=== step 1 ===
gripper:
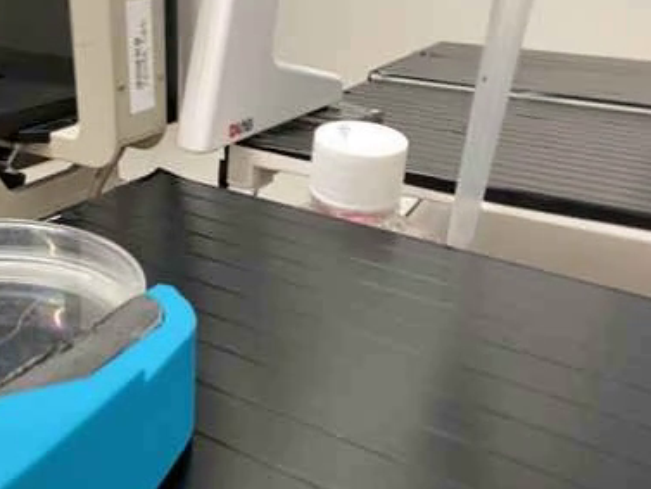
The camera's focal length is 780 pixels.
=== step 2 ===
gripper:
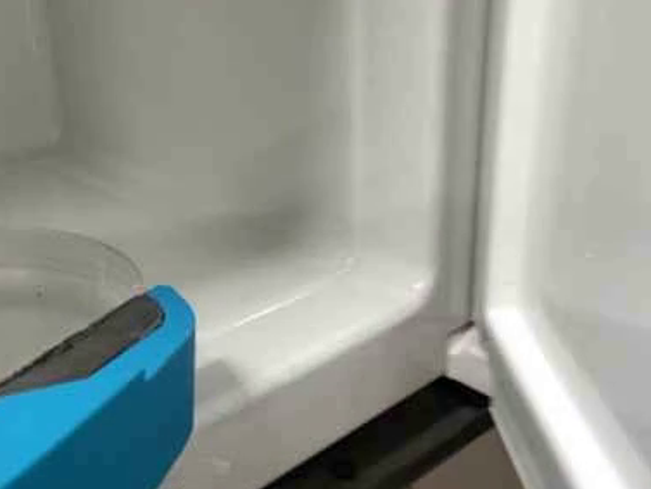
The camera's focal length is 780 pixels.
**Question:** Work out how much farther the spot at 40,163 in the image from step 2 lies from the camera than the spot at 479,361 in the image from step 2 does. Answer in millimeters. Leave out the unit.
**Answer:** 137

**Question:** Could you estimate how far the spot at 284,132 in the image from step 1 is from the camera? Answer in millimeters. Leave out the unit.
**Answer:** 449

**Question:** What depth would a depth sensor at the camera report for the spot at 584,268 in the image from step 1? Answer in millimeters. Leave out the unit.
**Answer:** 372

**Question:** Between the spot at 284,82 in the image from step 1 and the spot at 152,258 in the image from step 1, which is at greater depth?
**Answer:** spot at 284,82 in the image from step 1

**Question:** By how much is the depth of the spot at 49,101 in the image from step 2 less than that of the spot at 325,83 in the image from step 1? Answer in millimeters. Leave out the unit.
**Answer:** 78

